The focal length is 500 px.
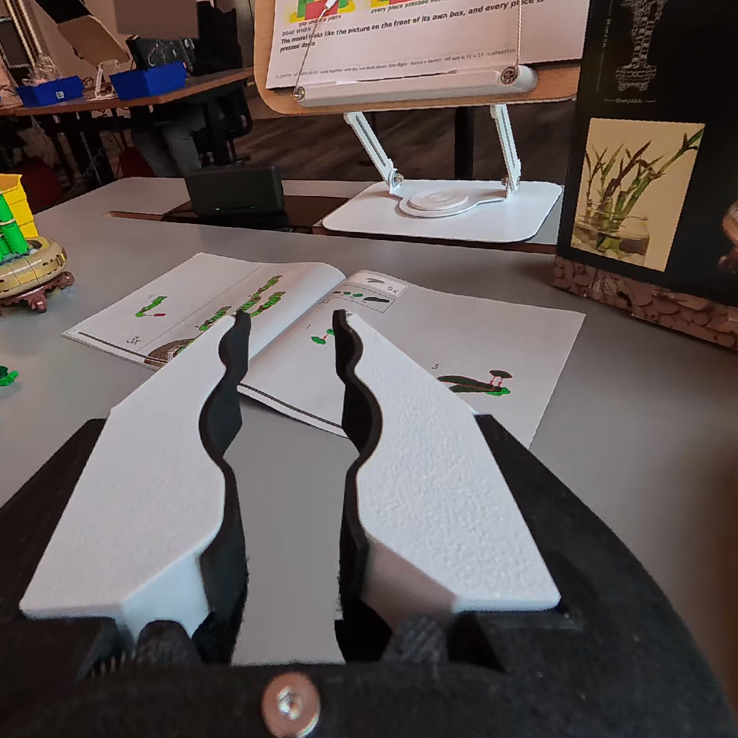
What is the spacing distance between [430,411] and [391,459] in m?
0.02

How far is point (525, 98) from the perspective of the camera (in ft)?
1.29

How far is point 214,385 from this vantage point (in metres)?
0.10

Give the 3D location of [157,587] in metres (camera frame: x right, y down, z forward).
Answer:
(-0.028, 0.029, 0.063)

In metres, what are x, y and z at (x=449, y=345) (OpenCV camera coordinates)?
(0.051, -0.016, 0.352)

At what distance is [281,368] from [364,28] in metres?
0.31

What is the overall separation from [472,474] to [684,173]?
296mm

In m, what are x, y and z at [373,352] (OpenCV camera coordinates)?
(0.000, -0.004, 0.114)

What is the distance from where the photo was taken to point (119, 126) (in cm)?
233.1

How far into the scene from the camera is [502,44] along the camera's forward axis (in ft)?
1.26

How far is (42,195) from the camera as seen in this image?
3389mm

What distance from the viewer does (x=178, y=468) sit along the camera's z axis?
3.14 inches

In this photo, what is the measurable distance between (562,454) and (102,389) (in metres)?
0.30

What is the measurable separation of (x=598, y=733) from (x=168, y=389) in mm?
82

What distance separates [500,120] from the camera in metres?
0.45

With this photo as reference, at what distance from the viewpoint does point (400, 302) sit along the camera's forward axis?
0.40 meters

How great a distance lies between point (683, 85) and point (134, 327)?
0.41m

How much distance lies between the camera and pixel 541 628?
6.5 centimetres
